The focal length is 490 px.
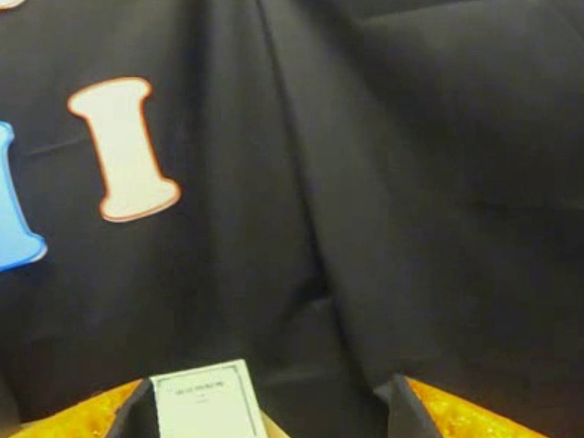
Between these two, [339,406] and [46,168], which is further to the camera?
[339,406]

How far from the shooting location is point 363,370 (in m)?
0.96

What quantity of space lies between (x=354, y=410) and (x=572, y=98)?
917 mm

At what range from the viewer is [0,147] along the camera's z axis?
73.6 cm

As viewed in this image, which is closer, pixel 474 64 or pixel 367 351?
pixel 474 64

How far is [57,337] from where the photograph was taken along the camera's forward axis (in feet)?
2.76

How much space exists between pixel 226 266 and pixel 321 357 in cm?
32.4

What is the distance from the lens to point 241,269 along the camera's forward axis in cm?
99.7

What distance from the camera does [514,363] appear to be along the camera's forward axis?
0.74 metres

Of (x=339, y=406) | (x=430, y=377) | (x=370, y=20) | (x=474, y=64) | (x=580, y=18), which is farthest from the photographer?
(x=339, y=406)

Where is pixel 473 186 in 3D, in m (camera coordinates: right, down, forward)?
(0.295, -0.057, 0.731)

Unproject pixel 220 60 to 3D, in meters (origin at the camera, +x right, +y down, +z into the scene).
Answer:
(-0.148, -0.378, 0.937)

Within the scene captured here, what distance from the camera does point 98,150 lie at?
85.3 centimetres

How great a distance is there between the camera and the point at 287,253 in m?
1.00

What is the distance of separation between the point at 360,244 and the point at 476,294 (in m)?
0.25

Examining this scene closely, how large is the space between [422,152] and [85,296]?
0.70m

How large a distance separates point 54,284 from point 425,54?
0.82m

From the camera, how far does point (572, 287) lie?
2.101ft

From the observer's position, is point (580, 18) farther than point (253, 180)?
No

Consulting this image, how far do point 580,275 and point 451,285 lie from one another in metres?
0.24

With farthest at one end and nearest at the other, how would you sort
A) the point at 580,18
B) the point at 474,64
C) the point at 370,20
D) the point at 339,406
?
the point at 339,406 > the point at 370,20 > the point at 474,64 > the point at 580,18

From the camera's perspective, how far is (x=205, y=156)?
97.1 centimetres

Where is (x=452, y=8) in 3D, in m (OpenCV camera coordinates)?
(0.259, -0.374, 0.654)
